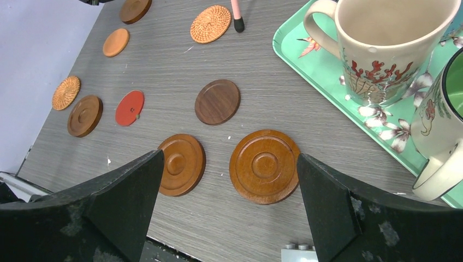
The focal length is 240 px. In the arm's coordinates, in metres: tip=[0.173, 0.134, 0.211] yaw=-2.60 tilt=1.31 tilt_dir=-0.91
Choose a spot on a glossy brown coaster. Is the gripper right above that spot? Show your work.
Glossy brown coaster: at (264, 178)
Where the gripper would land: (293, 198)
Error right in the image ≈ -0.038 m
Error up in the image ≈ 0.029 m
Image right, in the arm's axes = (cos(yaw), sin(yaw)) = (cos(-2.60), sin(-2.60)) = (-0.857, -0.516)
Image up, in the arm's axes = (-sin(yaw), cos(yaw)) = (0.516, -0.857)
Move = error right × image right + error up × image up = -0.038 × (-0.857, -0.516) + 0.029 × (0.516, -0.857) = (0.048, -0.005) m
Target = tip + move = (0.173, 0.134) + (0.048, -0.005) = (0.221, 0.129) m
Length of the move = √(0.048² + (-0.005)²) = 0.048 m
Lined up (within 0.02 m)? 0.048 ≥ 0.02, so no
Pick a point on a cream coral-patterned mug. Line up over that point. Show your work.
Cream coral-patterned mug: at (390, 31)
Where the gripper would land: (293, 198)
Error right in the image ≈ 0.143 m
Error up in the image ≈ 0.172 m
Image right, in the arm's axes = (cos(yaw), sin(yaw)) = (cos(-2.60), sin(-2.60)) = (-0.857, -0.516)
Image up, in the arm's axes = (-sin(yaw), cos(yaw)) = (0.516, -0.857)
Move = error right × image right + error up × image up = 0.143 × (-0.857, -0.516) + 0.172 × (0.516, -0.857) = (-0.034, -0.221) m
Target = tip + move = (0.173, 0.134) + (-0.034, -0.221) = (0.139, -0.087) m
Length of the move = √((-0.034)² + (-0.221)²) = 0.224 m
Lined up before moving (within 0.02 m)? 0.224 ≥ 0.02, so no
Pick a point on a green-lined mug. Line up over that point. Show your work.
Green-lined mug: at (436, 130)
Where the gripper would land: (293, 198)
Error right in the image ≈ 0.151 m
Error up in the image ≈ 0.044 m
Image right, in the arm's axes = (cos(yaw), sin(yaw)) = (cos(-2.60), sin(-2.60)) = (-0.857, -0.516)
Image up, in the arm's axes = (-sin(yaw), cos(yaw)) = (0.516, -0.857)
Move = error right × image right + error up × image up = 0.151 × (-0.857, -0.516) + 0.044 × (0.516, -0.857) = (-0.107, -0.116) m
Target = tip + move = (0.173, 0.134) + (-0.107, -0.116) = (0.066, 0.018) m
Length of the move = √((-0.107)² + (-0.116)²) = 0.158 m
Lined up before moving (within 0.02 m)? 0.158 ≥ 0.02, so no
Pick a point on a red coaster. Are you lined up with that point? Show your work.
Red coaster: at (130, 105)
Where the gripper would land: (293, 198)
Error right in the image ≈ -0.337 m
Error up in the image ≈ 0.216 m
Image right, in the arm's axes = (cos(yaw), sin(yaw)) = (cos(-2.60), sin(-2.60)) = (-0.857, -0.516)
Image up, in the arm's axes = (-sin(yaw), cos(yaw)) = (0.516, -0.857)
Move = error right × image right + error up × image up = -0.337 × (-0.857, -0.516) + 0.216 × (0.516, -0.857) = (0.400, -0.011) m
Target = tip + move = (0.173, 0.134) + (0.400, -0.011) = (0.573, 0.123) m
Length of the move = √(0.400² + (-0.011)²) = 0.400 m
Lined up (within 0.02 m)? 0.400 ≥ 0.02, so no
